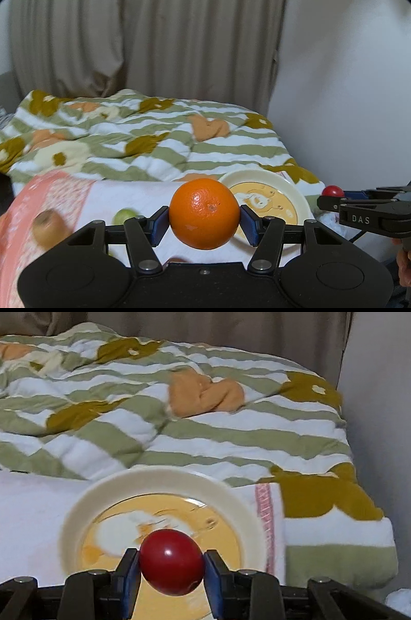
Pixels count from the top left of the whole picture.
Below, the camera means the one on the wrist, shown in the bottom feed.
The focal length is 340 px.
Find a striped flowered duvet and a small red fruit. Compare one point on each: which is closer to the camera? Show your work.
Striped flowered duvet: at (120, 412), depth ~ 77.7 cm
Small red fruit: at (172, 562), depth ~ 12.7 cm
Compare the depths: 12.7 < 77.7
Answer: small red fruit
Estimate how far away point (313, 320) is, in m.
1.19
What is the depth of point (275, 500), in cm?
39.5
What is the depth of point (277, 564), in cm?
31.3
